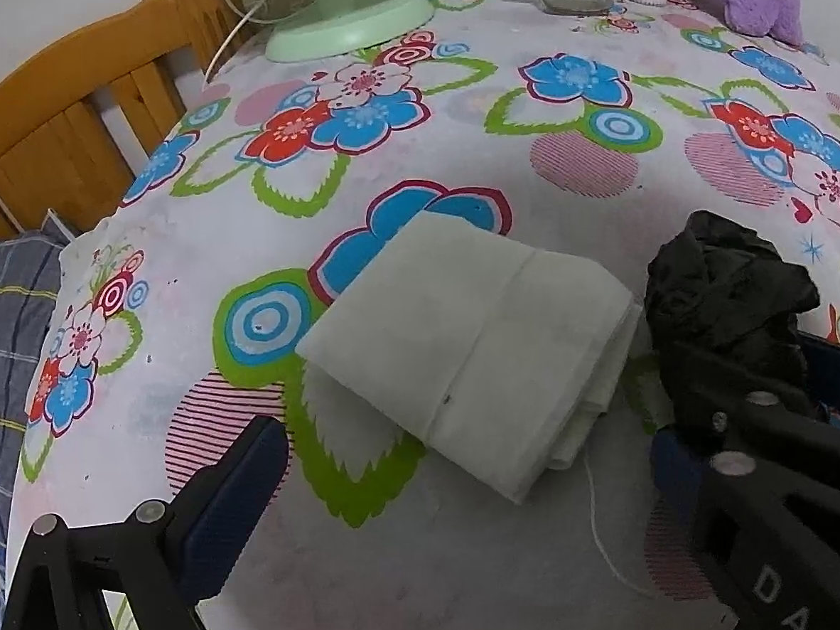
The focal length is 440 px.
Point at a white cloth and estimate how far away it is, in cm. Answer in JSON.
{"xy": [491, 345], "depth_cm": 12.0}
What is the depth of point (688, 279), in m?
0.12
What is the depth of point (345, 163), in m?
0.22
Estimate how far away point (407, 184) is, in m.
0.20
